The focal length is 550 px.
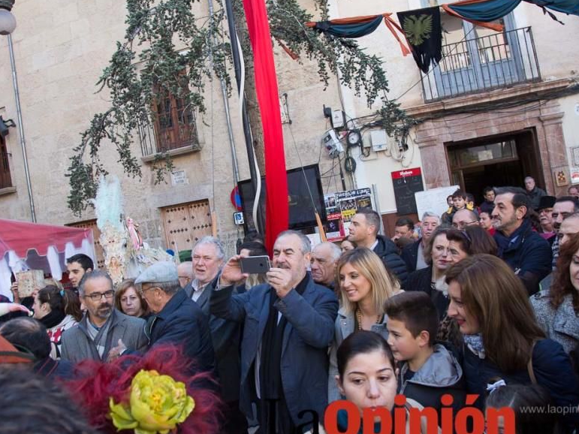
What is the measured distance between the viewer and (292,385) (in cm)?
298

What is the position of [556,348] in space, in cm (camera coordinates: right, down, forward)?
(109, 54, 229)

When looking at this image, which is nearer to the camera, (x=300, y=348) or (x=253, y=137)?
(x=300, y=348)

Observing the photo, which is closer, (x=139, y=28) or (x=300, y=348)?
(x=300, y=348)

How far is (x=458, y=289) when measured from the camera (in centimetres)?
255

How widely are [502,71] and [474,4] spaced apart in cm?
303

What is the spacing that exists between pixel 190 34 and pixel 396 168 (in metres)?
5.33

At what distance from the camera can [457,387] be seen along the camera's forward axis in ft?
8.18

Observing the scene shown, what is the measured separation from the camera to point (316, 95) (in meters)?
11.3

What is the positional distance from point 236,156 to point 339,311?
29.7 feet

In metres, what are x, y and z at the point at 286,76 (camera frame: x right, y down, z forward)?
(-0.06, -2.94, 11.52)

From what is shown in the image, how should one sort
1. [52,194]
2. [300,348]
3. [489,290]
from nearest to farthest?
[489,290] → [300,348] → [52,194]

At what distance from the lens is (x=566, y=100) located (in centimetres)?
1030

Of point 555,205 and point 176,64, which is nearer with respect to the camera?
point 555,205

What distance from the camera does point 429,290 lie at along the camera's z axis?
12.6 feet

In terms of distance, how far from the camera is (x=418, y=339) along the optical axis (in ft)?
8.58

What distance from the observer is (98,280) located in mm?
3822

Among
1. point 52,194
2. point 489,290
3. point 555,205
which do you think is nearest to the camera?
point 489,290

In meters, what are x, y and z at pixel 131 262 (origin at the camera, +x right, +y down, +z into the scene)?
(-2.21, 0.63, 7.76)

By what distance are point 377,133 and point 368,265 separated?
8.10m

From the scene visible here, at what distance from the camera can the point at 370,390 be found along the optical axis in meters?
2.13

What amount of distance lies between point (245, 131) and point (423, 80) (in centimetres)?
730

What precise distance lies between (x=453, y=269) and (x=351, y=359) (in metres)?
0.78
